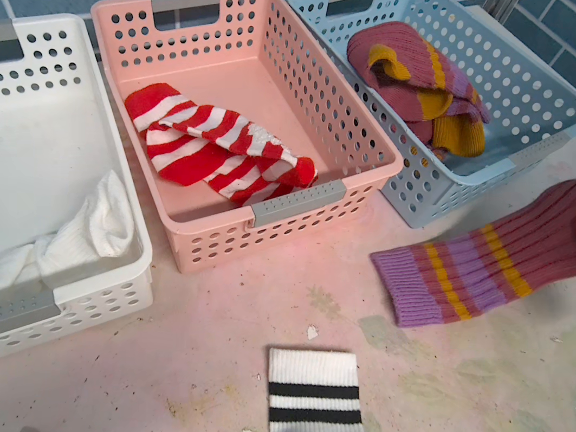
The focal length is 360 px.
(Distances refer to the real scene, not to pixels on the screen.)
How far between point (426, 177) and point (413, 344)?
14.1cm

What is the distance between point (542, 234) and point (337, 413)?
8.48 inches

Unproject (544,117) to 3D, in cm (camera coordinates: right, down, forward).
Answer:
(27.3, -9.6, 43.6)

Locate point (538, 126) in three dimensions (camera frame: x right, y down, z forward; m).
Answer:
(0.271, -0.089, 0.442)

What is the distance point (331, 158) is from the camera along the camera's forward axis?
409 millimetres

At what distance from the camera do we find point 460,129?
433 mm

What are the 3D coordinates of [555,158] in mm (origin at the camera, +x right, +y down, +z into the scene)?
(337, -65, 514)

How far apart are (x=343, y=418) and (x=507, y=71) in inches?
15.65

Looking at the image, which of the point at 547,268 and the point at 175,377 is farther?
the point at 547,268

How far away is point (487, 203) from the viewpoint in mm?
442

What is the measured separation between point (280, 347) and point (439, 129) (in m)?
0.29

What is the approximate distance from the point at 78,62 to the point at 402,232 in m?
0.39

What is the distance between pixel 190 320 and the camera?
0.30m

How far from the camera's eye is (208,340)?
29.1 centimetres

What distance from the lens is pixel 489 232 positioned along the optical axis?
0.35 metres

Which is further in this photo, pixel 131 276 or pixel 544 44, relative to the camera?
pixel 544 44

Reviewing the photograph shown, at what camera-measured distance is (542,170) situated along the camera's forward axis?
494 millimetres

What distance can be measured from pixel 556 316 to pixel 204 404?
1.119ft

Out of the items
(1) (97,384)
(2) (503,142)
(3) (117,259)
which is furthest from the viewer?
(2) (503,142)

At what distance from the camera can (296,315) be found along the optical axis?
12.58 inches

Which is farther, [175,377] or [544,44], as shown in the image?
[544,44]

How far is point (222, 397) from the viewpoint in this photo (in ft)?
0.89

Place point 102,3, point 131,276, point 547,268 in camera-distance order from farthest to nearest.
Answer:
point 102,3, point 547,268, point 131,276
